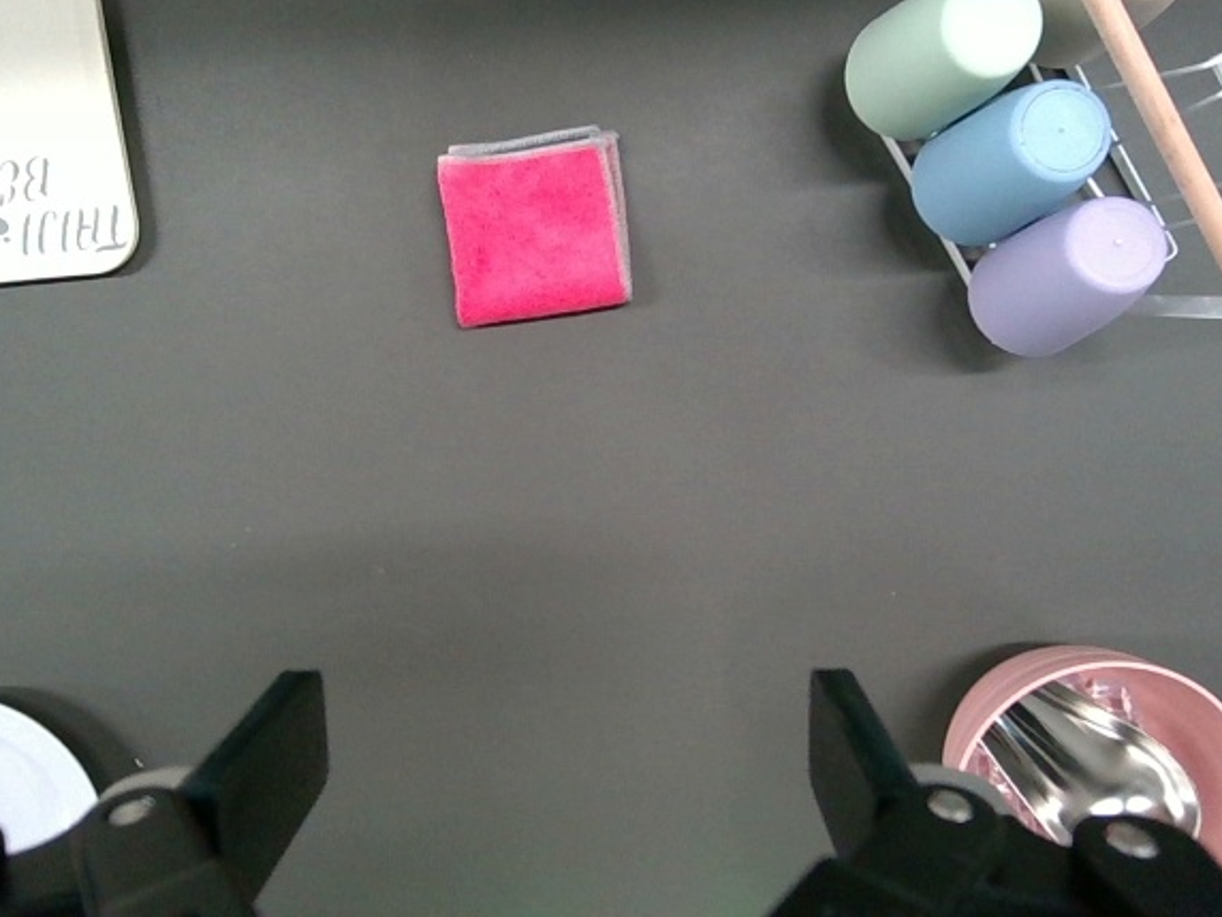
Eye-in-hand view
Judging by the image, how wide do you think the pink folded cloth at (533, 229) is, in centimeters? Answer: 12.4 centimeters
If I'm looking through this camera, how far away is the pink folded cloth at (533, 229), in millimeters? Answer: 564 millimeters
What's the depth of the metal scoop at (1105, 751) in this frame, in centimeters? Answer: 57.6 centimeters
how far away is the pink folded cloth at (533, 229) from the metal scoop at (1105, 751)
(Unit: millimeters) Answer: 541 millimeters
